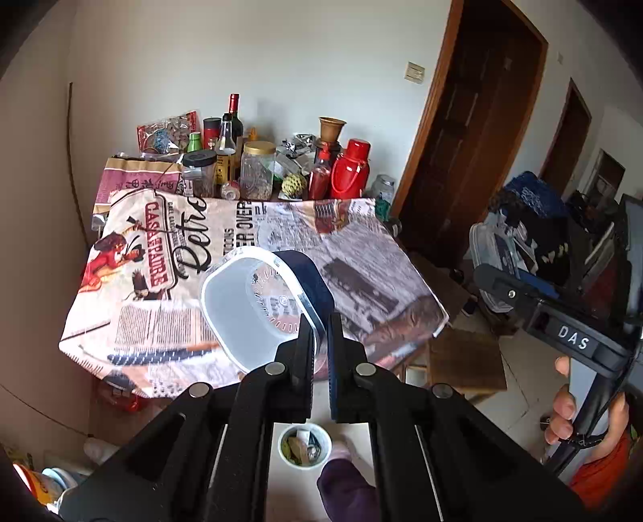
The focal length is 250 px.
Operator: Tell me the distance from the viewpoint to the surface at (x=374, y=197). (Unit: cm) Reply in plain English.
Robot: Judging by eye, the surface at (x=374, y=197) is 109.9 cm from the camera.
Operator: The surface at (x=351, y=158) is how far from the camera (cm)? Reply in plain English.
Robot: In this image, the depth of the surface at (x=351, y=158) is roughly 63.9 cm.
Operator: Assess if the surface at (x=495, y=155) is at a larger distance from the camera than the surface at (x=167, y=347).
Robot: yes
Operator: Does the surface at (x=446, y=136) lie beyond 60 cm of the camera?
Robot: yes
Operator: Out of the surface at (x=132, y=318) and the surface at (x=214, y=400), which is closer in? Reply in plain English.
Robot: In this photo, of the surface at (x=132, y=318) and the surface at (x=214, y=400), the one closer to the camera is the surface at (x=214, y=400).
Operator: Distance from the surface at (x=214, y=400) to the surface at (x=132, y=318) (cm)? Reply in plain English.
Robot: The surface at (x=132, y=318) and the surface at (x=214, y=400) sit about 39.9 cm from each other.
